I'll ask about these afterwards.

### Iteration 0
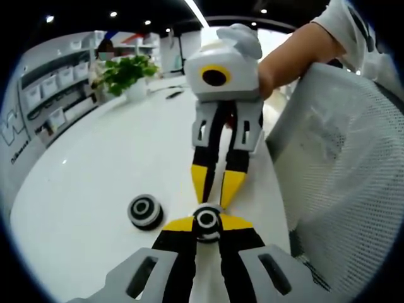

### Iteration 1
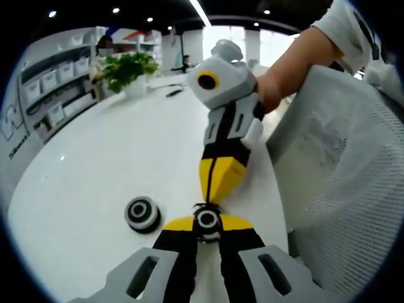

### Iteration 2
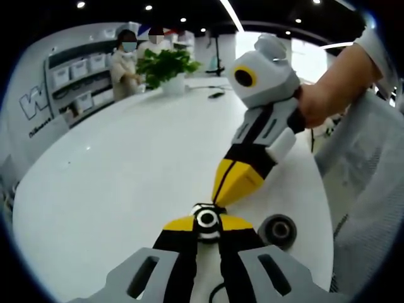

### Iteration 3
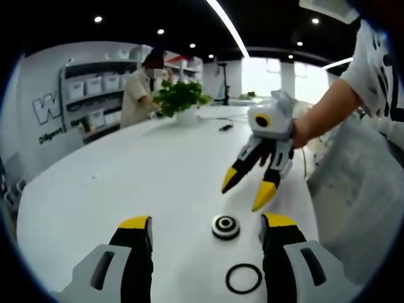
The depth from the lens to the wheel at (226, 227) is 0.172 m.
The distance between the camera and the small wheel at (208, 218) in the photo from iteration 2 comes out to 0.122 m.
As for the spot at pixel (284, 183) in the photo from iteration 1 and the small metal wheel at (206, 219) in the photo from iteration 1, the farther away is the spot at pixel (284, 183) in the photo from iteration 1.
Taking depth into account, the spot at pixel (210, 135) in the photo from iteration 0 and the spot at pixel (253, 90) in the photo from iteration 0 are 0.071 m apart.
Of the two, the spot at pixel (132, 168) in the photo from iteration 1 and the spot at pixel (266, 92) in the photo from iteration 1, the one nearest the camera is the spot at pixel (266, 92) in the photo from iteration 1.
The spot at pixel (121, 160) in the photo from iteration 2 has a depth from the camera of 0.236 m.
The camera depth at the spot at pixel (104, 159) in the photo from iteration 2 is 0.246 m.
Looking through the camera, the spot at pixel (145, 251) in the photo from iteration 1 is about 0.056 m away.
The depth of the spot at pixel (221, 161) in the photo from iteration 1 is 0.133 m.
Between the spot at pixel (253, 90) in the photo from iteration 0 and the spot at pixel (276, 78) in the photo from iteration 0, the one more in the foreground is the spot at pixel (253, 90) in the photo from iteration 0.
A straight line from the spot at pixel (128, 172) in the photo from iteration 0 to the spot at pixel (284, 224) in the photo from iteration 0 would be 0.248 m long.
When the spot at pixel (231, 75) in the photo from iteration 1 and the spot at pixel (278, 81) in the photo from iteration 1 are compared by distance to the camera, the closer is the spot at pixel (231, 75) in the photo from iteration 1.
